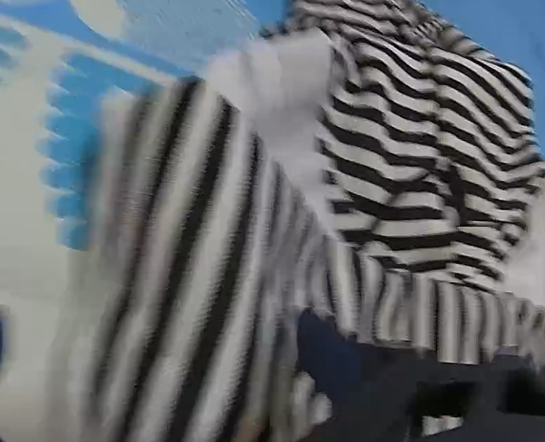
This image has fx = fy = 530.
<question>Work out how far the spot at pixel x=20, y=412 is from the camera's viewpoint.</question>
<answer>Roughly 166 millimetres.</answer>
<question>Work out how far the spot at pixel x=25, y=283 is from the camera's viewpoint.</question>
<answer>Roughly 188 millimetres.</answer>
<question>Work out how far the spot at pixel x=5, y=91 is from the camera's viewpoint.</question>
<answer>Roughly 221 millimetres.</answer>
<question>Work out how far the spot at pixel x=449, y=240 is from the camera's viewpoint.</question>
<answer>Roughly 300 millimetres.</answer>
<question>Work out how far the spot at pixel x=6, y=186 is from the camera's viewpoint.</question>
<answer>Roughly 202 millimetres.</answer>
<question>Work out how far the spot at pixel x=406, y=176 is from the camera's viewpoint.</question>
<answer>Roughly 296 millimetres.</answer>
